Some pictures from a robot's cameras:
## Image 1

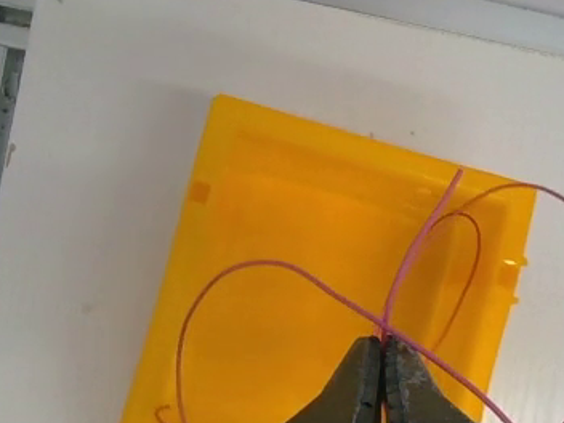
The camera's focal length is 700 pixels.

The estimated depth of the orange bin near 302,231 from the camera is 320 mm.
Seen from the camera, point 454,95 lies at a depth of 330 mm.
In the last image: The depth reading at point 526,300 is 315 mm.
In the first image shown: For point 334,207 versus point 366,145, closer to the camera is point 366,145.
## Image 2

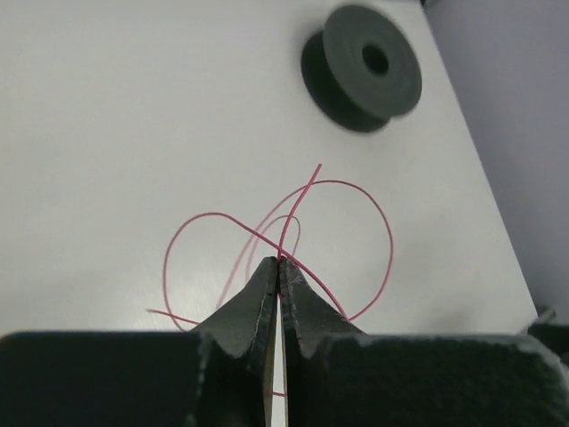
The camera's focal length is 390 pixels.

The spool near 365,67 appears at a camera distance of 587 mm.
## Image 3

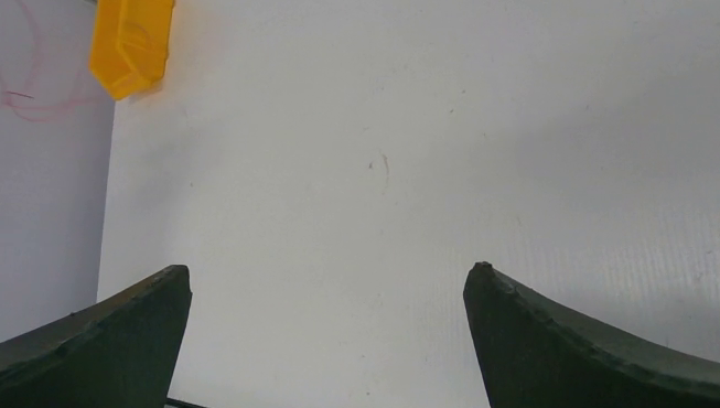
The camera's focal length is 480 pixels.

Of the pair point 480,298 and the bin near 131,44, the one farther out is the bin near 131,44.
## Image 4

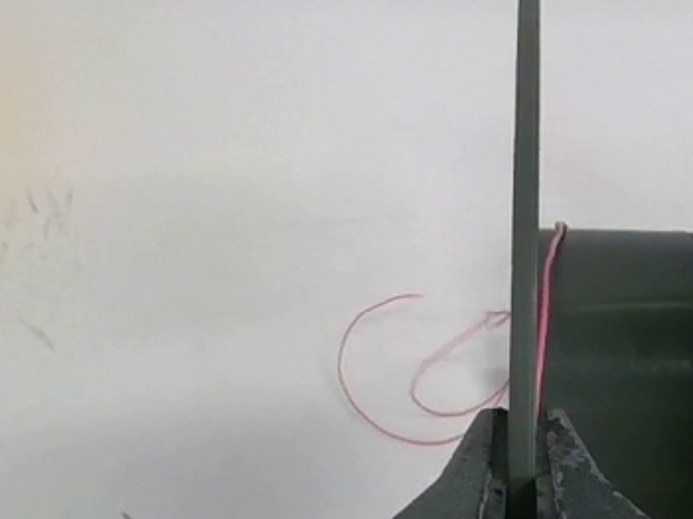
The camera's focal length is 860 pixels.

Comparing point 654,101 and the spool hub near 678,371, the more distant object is point 654,101.
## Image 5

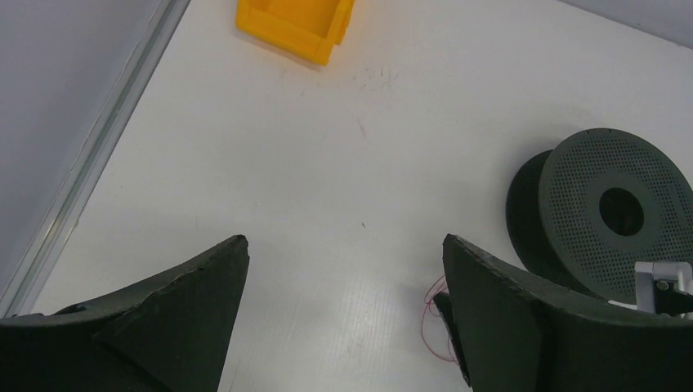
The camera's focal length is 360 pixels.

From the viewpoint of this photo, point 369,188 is 421 mm away.
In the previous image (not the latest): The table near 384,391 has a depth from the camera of 547 mm.
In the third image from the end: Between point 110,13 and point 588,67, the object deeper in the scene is point 110,13.
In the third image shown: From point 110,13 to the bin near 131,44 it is 140 mm.
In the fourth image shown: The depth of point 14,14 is 651 mm.
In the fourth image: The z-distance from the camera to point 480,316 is 584 mm.
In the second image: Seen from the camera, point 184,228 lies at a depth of 464 mm.
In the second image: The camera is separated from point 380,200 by 629 mm.
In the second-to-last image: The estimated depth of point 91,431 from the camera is 513 mm.
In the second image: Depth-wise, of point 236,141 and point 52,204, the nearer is point 52,204.
